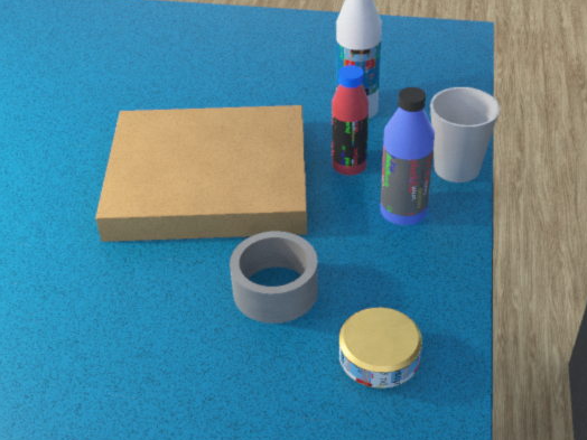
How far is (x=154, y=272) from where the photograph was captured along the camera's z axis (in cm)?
99.3

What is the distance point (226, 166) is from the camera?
107.1 cm

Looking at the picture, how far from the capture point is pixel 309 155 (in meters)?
1.146

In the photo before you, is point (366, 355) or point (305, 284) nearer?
point (366, 355)

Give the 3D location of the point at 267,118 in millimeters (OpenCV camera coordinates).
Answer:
(-35, -137, 1144)

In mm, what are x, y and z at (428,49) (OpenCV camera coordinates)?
(213, -268, 1332)

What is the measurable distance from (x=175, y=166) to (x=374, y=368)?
0.393m

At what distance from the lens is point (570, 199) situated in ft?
7.774

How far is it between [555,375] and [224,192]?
1.192 metres

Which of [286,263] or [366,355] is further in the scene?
[286,263]

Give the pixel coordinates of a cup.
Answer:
[458,140]

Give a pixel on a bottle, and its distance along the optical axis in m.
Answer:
[350, 122], 1.054 m

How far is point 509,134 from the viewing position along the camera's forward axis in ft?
8.524

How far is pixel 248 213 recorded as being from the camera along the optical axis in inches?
39.60

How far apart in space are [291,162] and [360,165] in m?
0.095

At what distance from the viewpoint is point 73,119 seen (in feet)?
4.012

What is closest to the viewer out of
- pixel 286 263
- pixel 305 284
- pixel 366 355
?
pixel 366 355

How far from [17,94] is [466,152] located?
67.0 cm

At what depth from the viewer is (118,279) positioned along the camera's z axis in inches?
38.86
